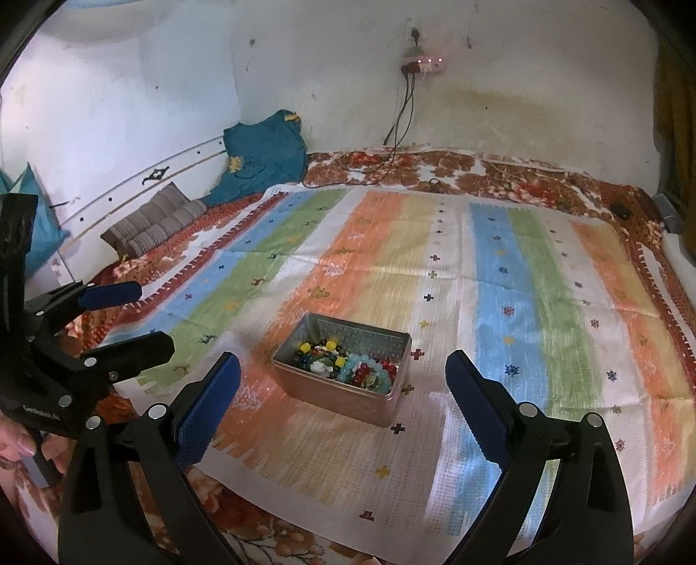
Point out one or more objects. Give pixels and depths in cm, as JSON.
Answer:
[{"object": "teal garment", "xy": [260, 152], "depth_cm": 104.8}, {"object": "striped cushion", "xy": [152, 221], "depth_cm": 74.7}, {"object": "beads", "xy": [348, 365], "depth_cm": 33.4}]

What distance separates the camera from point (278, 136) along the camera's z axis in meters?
1.09

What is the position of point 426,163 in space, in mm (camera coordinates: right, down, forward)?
(305, -468, 931)

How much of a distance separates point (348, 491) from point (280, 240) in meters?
0.56

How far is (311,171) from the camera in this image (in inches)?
40.08

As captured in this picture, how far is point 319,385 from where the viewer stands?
27.0 centimetres

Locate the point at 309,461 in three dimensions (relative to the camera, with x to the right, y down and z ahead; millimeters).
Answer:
(-41, 189, 238)

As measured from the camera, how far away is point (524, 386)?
27.7 centimetres

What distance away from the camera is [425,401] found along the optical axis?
28.6cm

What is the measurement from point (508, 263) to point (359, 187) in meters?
0.55

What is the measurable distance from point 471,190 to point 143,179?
1249mm

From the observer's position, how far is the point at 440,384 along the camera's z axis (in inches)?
11.85

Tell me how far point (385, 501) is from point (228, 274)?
1.715ft

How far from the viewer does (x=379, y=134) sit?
3.355 ft

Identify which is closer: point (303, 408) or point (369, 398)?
point (369, 398)

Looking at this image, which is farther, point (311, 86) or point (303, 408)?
point (311, 86)

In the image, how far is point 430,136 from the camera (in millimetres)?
944

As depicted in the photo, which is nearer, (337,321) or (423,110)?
(337,321)
